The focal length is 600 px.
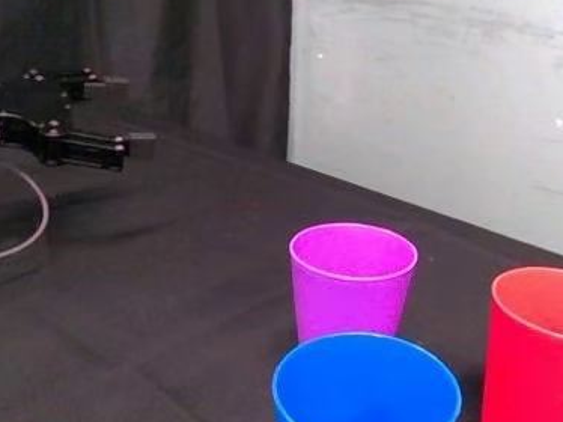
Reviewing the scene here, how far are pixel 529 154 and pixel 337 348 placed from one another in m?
0.65

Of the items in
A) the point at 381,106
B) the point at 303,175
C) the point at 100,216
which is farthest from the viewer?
the point at 381,106

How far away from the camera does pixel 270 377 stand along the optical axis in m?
0.33

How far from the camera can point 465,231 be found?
519 millimetres

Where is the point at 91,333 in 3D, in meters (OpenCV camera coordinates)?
(-0.116, 0.075, 0.362)

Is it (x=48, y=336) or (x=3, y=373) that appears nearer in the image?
(x=3, y=373)

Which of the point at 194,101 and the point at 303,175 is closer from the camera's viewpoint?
the point at 303,175

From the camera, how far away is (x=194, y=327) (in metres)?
0.37

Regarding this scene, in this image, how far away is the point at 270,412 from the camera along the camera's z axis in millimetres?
299

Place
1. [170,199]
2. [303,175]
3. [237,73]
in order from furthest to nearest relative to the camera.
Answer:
[237,73] → [303,175] → [170,199]

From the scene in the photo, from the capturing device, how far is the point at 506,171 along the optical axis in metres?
0.80

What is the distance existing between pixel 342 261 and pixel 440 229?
221 millimetres

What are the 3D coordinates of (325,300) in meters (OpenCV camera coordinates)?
(0.021, 0.042, 0.275)

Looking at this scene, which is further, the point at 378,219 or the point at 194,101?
the point at 194,101

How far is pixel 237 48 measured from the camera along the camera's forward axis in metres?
0.98

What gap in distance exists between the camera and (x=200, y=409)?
0.986ft

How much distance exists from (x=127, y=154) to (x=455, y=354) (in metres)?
0.26

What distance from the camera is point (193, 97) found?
0.99 m

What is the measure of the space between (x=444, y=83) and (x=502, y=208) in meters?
0.19

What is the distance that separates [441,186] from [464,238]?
39.1 centimetres

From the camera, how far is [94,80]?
481 millimetres

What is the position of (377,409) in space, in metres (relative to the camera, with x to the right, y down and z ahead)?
(0.039, 0.080, 0.231)

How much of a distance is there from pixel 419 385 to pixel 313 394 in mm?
41
